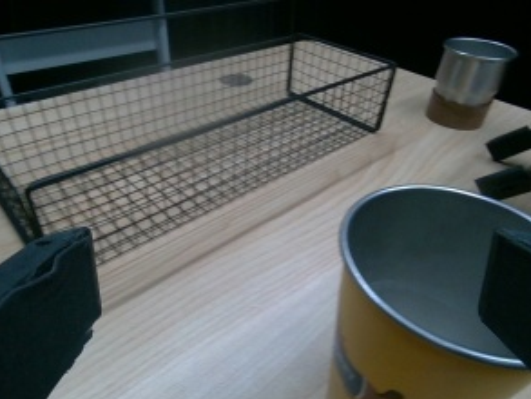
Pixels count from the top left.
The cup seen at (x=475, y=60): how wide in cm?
Looks like 6.8 centimeters.
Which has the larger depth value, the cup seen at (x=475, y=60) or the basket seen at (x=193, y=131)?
I'd go with the cup.
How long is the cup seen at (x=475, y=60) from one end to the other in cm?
11.2 centimeters or so.
